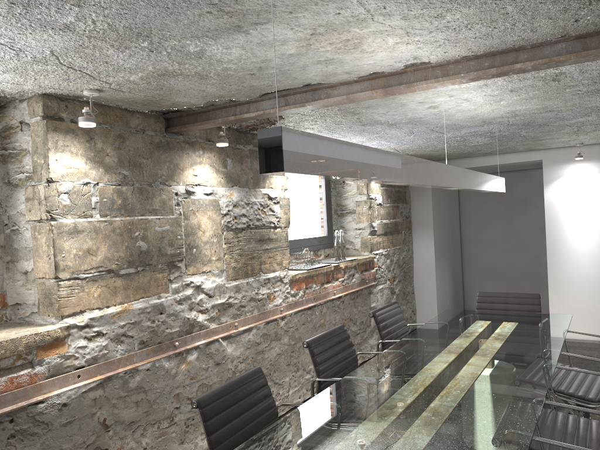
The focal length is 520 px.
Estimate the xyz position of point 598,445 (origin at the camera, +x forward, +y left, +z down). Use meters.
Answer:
(2.32, -1.34, 0.99)

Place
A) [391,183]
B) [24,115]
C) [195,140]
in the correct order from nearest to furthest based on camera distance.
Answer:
[391,183]
[24,115]
[195,140]

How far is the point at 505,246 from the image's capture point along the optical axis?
7.44m

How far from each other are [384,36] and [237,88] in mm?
865

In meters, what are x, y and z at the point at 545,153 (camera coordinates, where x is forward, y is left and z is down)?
(5.90, -2.78, -0.81)

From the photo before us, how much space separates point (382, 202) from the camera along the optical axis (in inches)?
230

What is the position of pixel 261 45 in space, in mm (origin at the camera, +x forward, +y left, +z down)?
(1906, 143, -657)

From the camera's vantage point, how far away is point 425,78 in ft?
7.53

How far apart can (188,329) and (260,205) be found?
110 cm

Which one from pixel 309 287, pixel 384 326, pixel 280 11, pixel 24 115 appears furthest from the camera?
pixel 309 287

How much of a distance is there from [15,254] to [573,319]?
18.4 ft

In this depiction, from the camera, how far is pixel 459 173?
277 cm

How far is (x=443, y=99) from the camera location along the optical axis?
2975mm

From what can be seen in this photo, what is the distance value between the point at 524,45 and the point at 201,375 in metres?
2.51

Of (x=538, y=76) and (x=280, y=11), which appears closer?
(x=280, y=11)

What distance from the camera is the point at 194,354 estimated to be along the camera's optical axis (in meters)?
3.18

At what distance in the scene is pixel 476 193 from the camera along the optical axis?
761 centimetres

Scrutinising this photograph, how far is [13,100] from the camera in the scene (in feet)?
8.40

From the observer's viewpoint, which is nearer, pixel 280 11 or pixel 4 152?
pixel 280 11

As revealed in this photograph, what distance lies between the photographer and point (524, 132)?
4.49 m

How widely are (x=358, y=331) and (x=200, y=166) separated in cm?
266

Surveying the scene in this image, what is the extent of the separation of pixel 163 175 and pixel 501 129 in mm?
2777

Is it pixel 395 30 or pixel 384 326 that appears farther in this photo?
pixel 384 326
